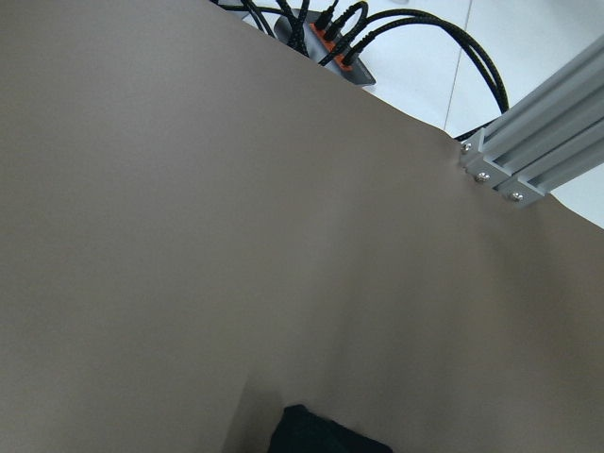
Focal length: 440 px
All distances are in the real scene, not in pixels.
Point 505,352 and point 270,279 are 0.176 meters apart.
In this image, the depth of point 270,279 is roughly 0.265 meters.
Between point 120,386 and point 154,163, the distance is 0.127 meters.
The depth of point 505,352 is 0.307 meters.
Point 154,163 has a depth from the camera of 0.265 meters.
Seen from the camera, point 561,223 lies at a depth of 0.380 meters.
Of point 45,69 and point 31,270, the one farther from the camera is point 45,69.
The z-distance from the camera to point 120,386 is 0.215 meters.
